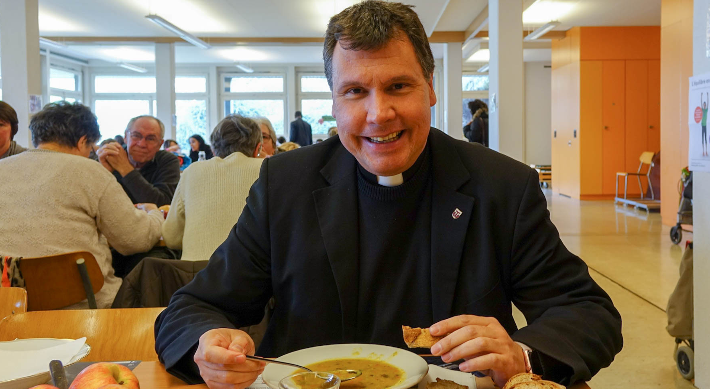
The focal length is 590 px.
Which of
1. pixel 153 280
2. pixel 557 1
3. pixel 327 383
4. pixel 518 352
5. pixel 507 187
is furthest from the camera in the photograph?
pixel 557 1

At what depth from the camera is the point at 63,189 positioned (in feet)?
8.71

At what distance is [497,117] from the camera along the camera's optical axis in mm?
7341

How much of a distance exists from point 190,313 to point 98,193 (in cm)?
174

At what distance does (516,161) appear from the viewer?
4.51ft

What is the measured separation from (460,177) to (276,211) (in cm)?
43

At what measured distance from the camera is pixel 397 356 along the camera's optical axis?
3.57ft

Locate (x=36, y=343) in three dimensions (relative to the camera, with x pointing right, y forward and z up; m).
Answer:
(-0.61, 1.14, -0.29)

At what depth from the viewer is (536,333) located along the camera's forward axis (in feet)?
3.51

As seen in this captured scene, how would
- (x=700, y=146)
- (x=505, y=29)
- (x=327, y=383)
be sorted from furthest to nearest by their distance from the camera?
1. (x=505, y=29)
2. (x=700, y=146)
3. (x=327, y=383)

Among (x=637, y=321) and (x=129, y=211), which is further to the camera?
(x=637, y=321)

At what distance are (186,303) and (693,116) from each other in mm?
2656

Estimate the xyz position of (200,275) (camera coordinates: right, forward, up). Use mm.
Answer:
(-349, 1349, -183)

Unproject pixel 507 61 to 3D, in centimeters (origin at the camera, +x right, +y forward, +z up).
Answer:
(188, 732, 165)

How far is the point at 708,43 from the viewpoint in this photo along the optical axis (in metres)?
2.68

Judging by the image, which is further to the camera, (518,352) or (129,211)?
(129,211)

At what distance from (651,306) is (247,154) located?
10.1ft

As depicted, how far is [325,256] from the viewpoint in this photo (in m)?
1.34

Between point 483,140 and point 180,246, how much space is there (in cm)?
664

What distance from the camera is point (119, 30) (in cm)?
1173

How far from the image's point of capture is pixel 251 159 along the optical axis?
3.28m

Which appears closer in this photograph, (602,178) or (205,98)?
(602,178)

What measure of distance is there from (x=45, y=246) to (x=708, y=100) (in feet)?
10.1
